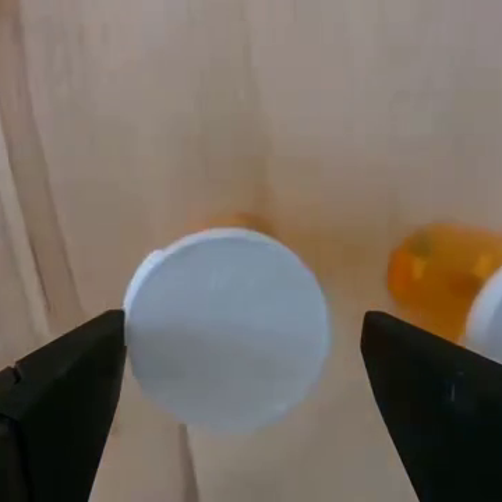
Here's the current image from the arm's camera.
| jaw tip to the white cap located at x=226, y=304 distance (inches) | 0.6 |
